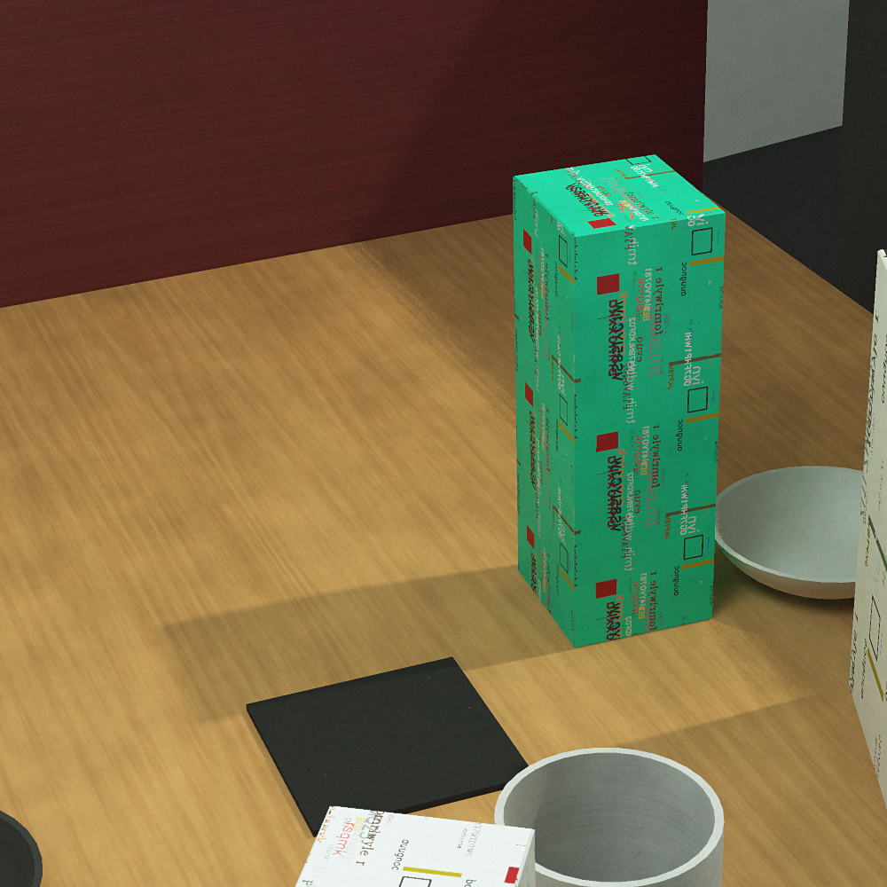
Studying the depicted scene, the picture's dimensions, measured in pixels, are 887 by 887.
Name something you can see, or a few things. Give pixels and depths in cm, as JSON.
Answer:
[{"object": "tile", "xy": [387, 742], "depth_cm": 97.9}]

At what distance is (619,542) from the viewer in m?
1.027

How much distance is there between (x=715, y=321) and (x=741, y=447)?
23.1cm

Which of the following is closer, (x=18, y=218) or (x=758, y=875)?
(x=758, y=875)

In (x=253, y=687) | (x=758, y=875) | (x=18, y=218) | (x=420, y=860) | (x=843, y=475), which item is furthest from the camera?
(x=18, y=218)

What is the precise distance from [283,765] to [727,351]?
45.7cm

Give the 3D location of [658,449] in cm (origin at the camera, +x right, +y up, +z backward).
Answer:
(9.5, -0.3, -101.2)

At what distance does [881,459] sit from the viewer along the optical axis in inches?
36.32

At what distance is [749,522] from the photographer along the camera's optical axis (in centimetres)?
112.2

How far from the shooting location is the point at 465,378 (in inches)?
50.93

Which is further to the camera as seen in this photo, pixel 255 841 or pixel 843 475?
pixel 843 475

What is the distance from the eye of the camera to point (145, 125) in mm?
1380

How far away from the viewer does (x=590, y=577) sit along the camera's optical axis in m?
1.031

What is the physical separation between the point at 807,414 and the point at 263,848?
455 millimetres

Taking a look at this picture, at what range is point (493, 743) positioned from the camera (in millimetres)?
977

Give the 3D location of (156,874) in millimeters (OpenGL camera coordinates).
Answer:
(-114, -171, -911)

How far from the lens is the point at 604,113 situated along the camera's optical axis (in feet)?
4.918

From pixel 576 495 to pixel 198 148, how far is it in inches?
19.20
